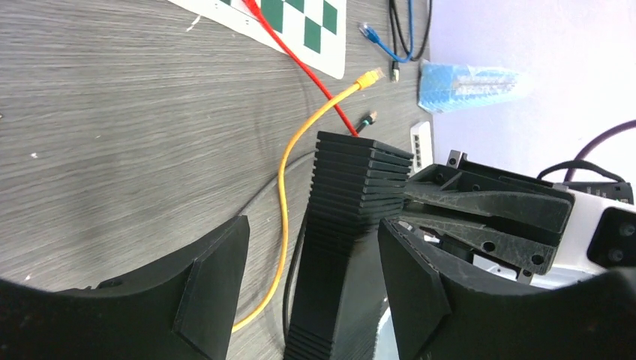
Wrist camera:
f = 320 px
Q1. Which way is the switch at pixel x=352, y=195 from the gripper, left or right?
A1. Right

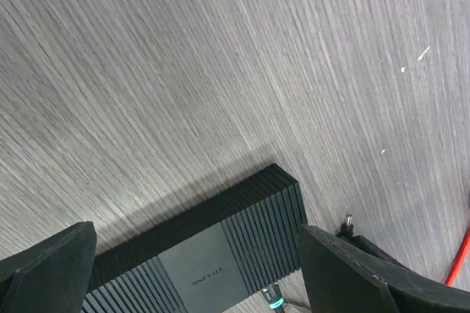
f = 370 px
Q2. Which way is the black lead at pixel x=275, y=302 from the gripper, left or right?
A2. Right

